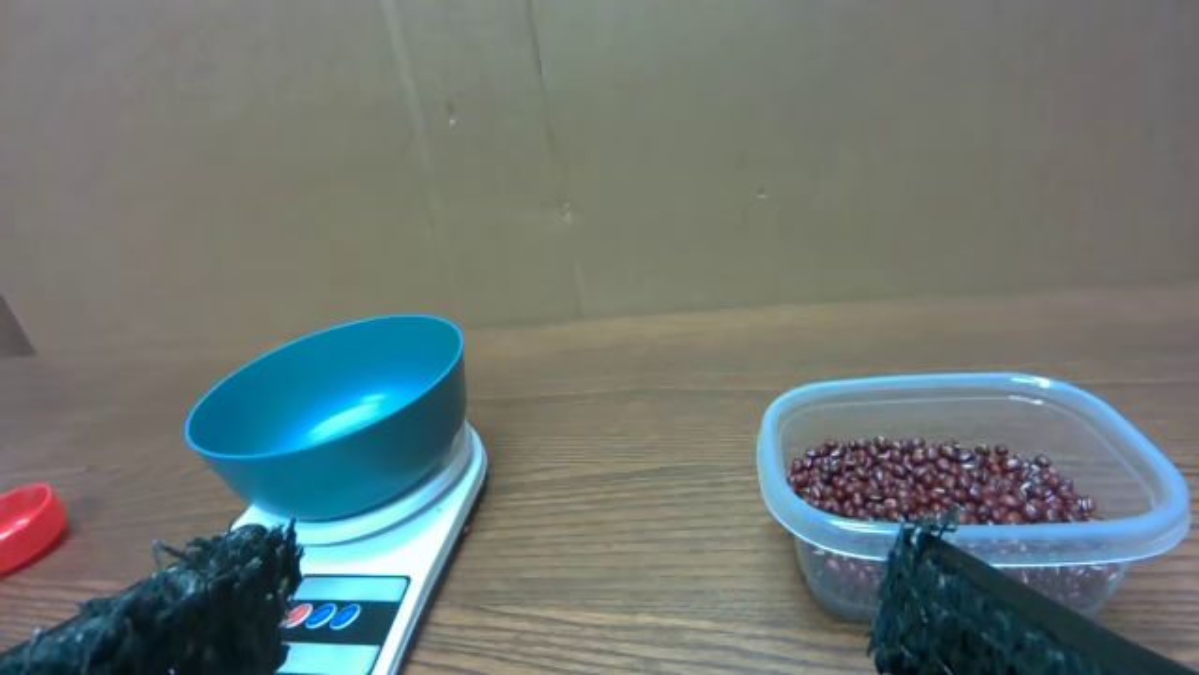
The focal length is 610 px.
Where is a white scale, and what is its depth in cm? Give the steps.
Location: (377, 554)
Endpoints: (313, 521), (439, 580)
Size in the image = sqrt((439 - 313)^2 + (580 - 521)^2) = 139 px
Actual size: about 8.1 cm
Depth = focal length * actual size / size in the image = 610 * 8.1 / 139 = 35.5 cm
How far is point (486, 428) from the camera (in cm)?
48.5
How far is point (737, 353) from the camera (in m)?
0.531
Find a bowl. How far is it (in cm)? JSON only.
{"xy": [310, 460], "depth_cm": 30.7}
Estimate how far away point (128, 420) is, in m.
0.607
